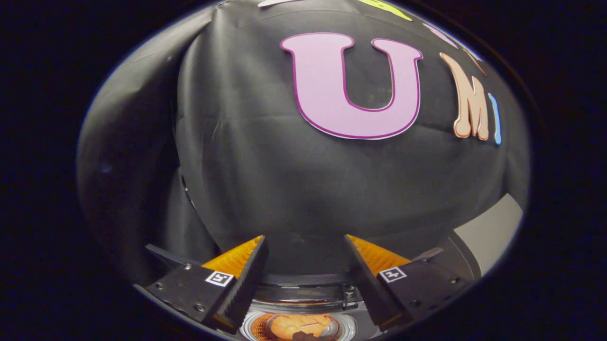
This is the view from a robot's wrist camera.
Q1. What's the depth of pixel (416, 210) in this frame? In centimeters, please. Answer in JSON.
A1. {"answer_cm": 36.3}

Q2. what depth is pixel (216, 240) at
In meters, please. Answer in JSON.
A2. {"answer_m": 0.325}

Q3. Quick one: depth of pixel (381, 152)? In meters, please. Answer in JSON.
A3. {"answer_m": 0.305}

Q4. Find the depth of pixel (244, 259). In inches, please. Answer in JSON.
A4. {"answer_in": 3.9}

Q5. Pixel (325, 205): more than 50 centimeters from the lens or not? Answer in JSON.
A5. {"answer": false}

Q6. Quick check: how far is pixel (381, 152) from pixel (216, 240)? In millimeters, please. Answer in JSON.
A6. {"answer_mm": 473}

